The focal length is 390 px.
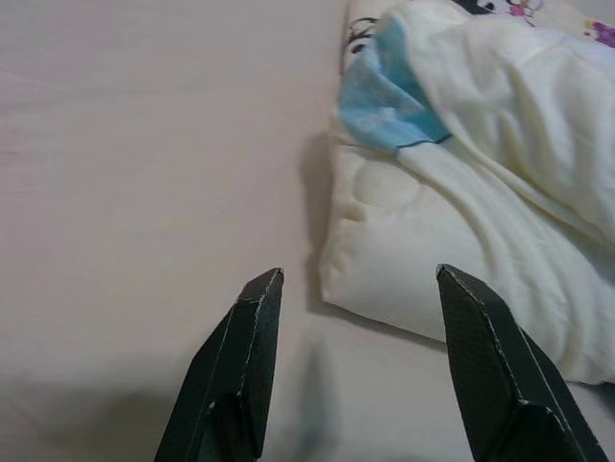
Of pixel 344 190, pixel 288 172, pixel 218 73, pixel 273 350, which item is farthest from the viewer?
pixel 218 73

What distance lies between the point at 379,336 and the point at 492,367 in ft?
0.491

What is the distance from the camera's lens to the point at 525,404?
6.6cm

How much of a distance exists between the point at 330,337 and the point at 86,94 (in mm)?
243

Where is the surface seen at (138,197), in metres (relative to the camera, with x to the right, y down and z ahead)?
(-0.103, -0.020, 0.236)

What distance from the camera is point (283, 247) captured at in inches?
9.66

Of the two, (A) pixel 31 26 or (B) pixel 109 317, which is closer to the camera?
(B) pixel 109 317

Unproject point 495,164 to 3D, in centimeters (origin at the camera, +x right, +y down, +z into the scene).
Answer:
(9.8, -3.5, 20.6)

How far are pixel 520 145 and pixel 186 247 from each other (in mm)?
192

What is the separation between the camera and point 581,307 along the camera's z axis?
20.0cm

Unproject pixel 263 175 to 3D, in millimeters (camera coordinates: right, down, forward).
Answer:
(-33, -40, 287)

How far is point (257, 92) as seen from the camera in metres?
0.358

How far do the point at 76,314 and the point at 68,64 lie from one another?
8.59 inches

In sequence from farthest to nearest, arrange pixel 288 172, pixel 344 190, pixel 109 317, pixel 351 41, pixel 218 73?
pixel 351 41 → pixel 218 73 → pixel 288 172 → pixel 344 190 → pixel 109 317

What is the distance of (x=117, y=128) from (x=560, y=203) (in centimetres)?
28.0

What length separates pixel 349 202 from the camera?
21.3 cm

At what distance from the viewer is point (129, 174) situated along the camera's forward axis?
0.246m

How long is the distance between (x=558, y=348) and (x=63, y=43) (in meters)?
0.408

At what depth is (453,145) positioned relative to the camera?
209mm

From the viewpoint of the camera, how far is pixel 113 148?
0.256 metres

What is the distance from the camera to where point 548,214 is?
0.675 feet

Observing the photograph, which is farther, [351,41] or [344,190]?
[351,41]
